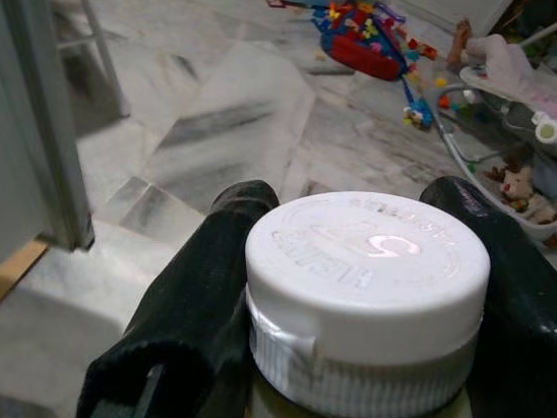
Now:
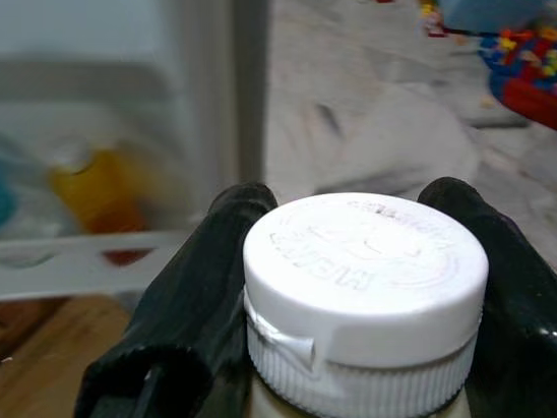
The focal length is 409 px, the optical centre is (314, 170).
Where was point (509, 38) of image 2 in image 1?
[335, 9]
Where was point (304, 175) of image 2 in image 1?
[166, 110]
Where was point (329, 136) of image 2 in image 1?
[187, 80]
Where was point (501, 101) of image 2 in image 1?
[331, 55]
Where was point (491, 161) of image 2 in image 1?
[325, 97]
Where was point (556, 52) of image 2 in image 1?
[370, 21]
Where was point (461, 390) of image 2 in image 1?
on the gripper
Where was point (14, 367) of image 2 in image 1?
out of view
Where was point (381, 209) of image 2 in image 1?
on the gripper
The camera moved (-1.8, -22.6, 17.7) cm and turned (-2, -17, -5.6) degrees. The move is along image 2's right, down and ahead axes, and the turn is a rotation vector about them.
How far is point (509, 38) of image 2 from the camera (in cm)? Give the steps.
Same point in image 1: (335, 9)
Lens distortion: small
With the camera's turn undone = (335, 9) rotated by (2, 17, 5.6) degrees = (482, -10)
Disparity in y = -10 - 38 = -48 px
Pixels from centre = -10 - 170 = -180 px
Depth = (focal length · move down - pixels from centre · move ahead) / disparity = (409 · (-22.6) - (-180) · 17.7) / (-48) = (-9243.4 - (-3186)) / (-48) = -6057.4 / (-48) = 126.2 cm
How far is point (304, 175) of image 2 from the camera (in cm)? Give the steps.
Same point in image 1: (166, 110)
Lens distortion: small
With the camera's turn undone = (166, 110) rotated by (2, 17, 5.6) degrees = (299, 91)
Disparity in y = 91 - 175 = -84 px
Pixels from centre = 91 - 170 = -79 px
Depth = (focal length · move down - pixels from centre · move ahead) / disparity = (409 · (-22.6) - (-79) · 17.7) / (-84) = (-9243.4 - (-1398.3)) / (-84) = -7845.1 / (-84) = 93.4 cm
